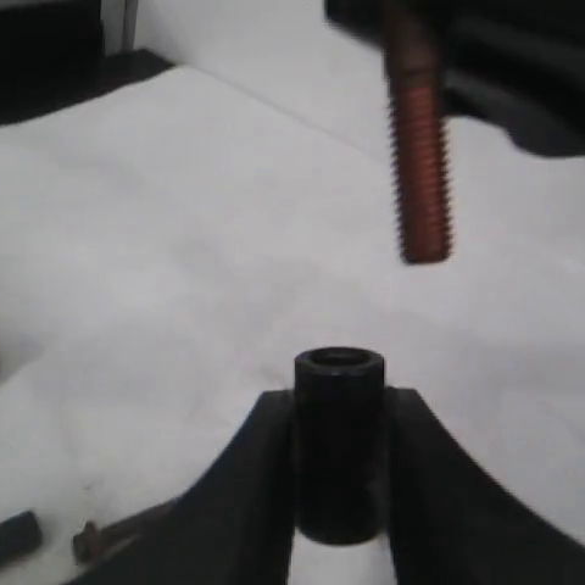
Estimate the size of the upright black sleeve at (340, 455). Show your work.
Real size: about 3.5 cm
Edges: (340, 347), (340, 545)
Size in the image = 545 - 347 = 198 px
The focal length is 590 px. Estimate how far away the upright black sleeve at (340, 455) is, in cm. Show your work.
Distance from the camera = focal length * real size / size in the image = 590 * 3.5 / 198 = 10.4 cm
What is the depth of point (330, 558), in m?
0.347
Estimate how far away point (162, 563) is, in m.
0.064
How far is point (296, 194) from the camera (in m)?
0.655
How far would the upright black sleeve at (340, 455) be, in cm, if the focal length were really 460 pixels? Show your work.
Distance from the camera = focal length * real size / size in the image = 460 * 3.5 / 198 = 8.1 cm
